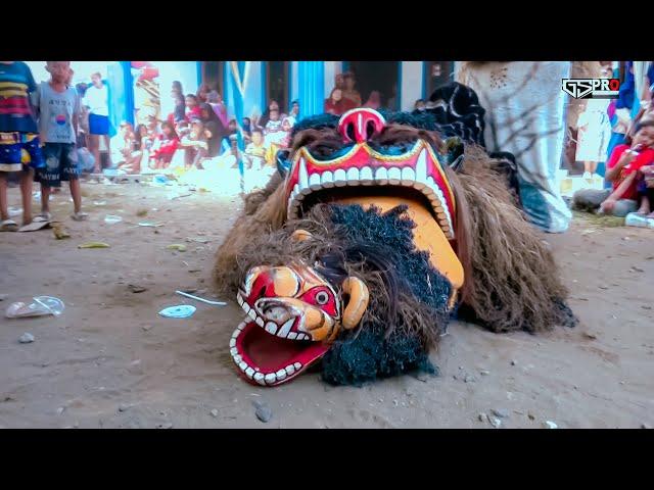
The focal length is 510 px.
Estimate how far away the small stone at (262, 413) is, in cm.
192.1
